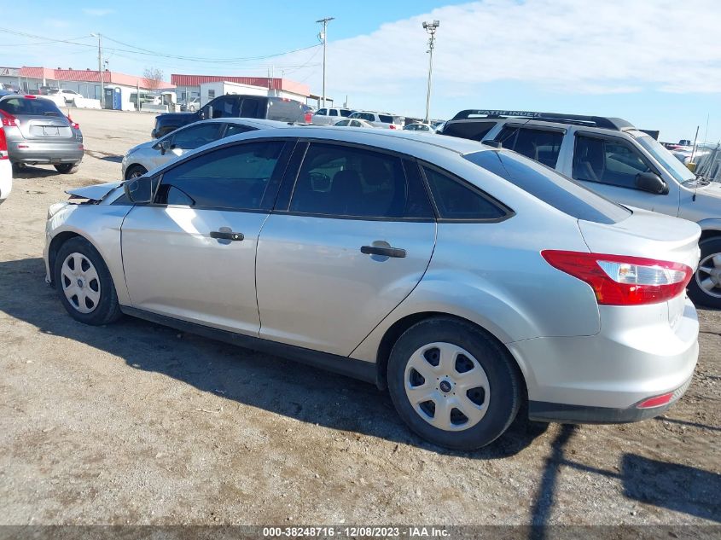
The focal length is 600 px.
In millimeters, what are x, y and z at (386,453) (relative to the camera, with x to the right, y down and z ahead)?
(146, 1010, 3283)

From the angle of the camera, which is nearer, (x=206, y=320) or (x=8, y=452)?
(x=8, y=452)

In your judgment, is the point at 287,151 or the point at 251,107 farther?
the point at 251,107

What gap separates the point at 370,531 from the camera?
2664mm

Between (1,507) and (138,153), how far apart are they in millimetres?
8320

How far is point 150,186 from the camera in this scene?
4332mm

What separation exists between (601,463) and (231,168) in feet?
9.85

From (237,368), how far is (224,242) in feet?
3.08

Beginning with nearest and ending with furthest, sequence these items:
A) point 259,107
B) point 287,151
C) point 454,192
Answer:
point 454,192
point 287,151
point 259,107

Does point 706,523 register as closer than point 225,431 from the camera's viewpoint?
Yes

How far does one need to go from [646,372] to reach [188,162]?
324cm

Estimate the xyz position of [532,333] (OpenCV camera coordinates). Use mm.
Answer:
(857, 318, 2963)

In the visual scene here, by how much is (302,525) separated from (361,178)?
197cm

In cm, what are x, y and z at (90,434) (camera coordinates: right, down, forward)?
(-148, 90, 327)

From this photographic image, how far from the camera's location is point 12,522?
2586 millimetres

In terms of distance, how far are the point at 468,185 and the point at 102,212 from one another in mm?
2850

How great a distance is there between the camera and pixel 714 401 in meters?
4.12

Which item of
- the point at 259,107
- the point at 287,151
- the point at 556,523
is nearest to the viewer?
the point at 556,523

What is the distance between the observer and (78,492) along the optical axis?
2801mm

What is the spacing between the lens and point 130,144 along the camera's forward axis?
21438 mm

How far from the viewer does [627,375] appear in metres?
2.89

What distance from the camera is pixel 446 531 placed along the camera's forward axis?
269 centimetres

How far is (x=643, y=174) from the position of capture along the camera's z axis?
657 centimetres
